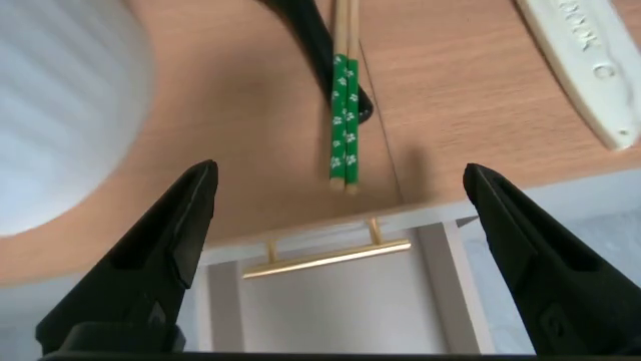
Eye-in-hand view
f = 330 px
Next, the distance between the spot at 428,342 and the spot at 273,319. Use m.

0.269

The spot at 313,311 is how far from the spot at 379,339? Use m.

0.122

Give the depth of the spot at 428,342 relative to the camera. Use m.

0.558

Give me the range from the camera to the spot at 313,311. Use m.

0.582

how far apart the spot at 373,294 and the spot at 443,345
Use m.

0.141

Would you say the spot at 379,339 sits under 0.44 meters away from the camera? (Y/N)

N

